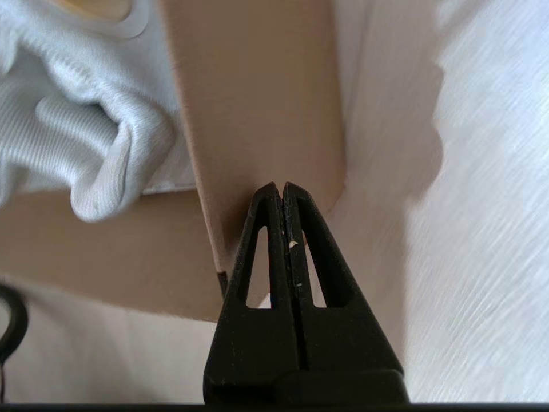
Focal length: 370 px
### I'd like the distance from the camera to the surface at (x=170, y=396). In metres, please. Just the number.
0.419

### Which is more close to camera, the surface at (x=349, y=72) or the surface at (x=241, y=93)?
surface at (x=241, y=93)

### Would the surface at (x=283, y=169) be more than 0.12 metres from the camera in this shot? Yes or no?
yes

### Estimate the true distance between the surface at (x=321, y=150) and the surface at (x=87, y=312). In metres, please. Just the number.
0.369

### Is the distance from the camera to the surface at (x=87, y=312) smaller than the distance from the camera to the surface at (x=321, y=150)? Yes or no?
no

